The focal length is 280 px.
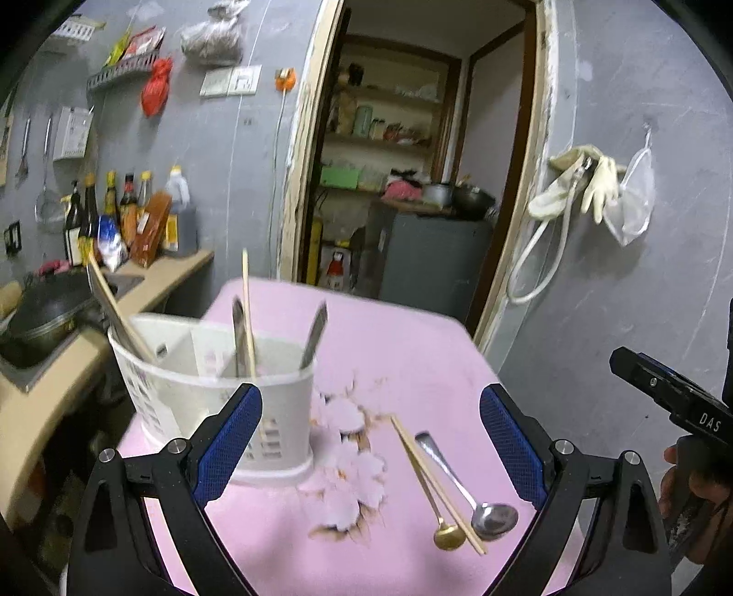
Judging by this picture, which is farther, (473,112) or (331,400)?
(473,112)

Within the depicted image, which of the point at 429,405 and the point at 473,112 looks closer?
the point at 429,405

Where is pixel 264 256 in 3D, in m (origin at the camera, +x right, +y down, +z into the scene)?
(-0.301, -0.154, 0.766)

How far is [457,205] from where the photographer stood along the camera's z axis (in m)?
1.224

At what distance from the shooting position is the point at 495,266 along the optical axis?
0.923 m

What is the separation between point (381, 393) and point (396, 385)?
2.7cm

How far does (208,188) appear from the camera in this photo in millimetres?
647

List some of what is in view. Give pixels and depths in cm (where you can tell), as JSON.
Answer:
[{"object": "white plastic utensil caddy", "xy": [211, 404], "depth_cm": 16.0}, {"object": "wooden chopstick", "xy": [248, 312]}, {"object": "small gold spoon", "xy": [449, 537], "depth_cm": 18.3}, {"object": "table", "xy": [403, 349], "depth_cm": 44.5}, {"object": "single chopstick", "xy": [435, 477], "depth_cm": 24.5}, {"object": "silver spoon", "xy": [495, 521], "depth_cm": 19.0}]

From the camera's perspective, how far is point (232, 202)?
0.680 metres

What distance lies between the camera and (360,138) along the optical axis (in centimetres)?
170.3

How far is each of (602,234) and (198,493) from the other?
905 millimetres

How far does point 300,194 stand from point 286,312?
16.37 inches

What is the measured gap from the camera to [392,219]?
3.662 feet

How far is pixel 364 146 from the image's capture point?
5.869 feet

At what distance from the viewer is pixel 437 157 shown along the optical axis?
174.2 cm

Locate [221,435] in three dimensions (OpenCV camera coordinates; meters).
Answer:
(-0.047, 0.040, 0.074)

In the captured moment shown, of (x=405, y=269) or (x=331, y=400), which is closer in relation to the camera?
(x=331, y=400)

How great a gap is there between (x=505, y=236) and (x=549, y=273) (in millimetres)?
205
